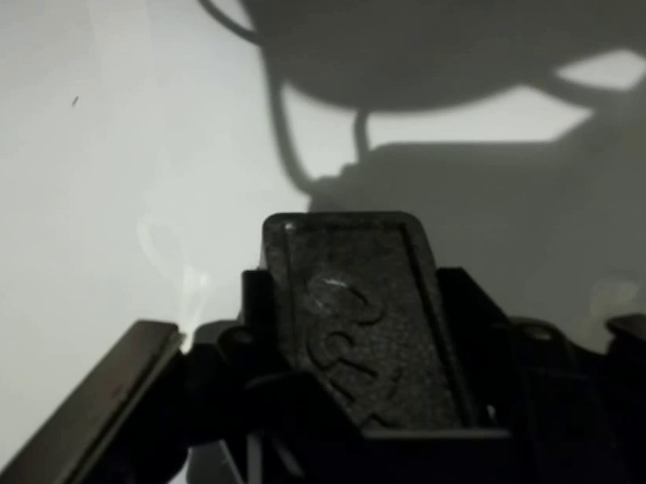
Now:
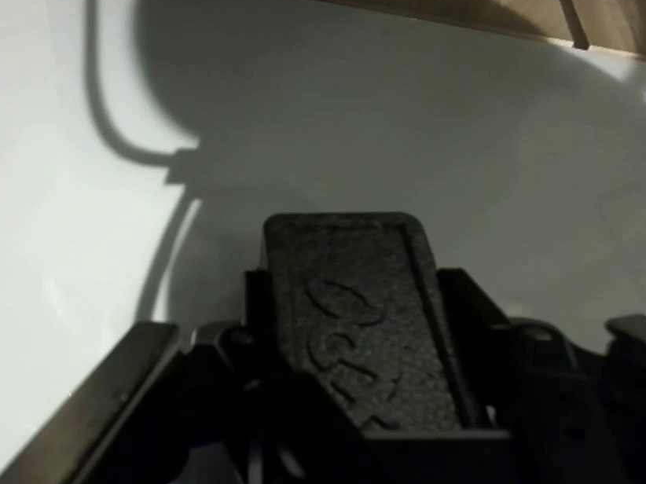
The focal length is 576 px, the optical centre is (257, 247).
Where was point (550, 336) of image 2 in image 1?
on the gripper
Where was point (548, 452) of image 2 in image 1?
on the gripper
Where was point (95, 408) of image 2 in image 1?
on the gripper
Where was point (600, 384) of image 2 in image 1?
on the gripper
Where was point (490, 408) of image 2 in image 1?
on the gripper
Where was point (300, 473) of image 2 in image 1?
on the gripper
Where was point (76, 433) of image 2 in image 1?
on the gripper
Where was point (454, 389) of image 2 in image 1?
on the gripper
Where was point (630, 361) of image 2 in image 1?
on the gripper
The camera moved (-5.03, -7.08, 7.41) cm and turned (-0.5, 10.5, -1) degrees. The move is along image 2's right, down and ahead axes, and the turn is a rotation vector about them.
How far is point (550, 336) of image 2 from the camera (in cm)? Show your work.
In image 1: it moves with the camera, so can't triangulate
Depth: about 12.6 cm
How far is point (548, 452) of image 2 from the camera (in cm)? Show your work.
In image 1: it moves with the camera, so can't triangulate
Depth: about 8.3 cm
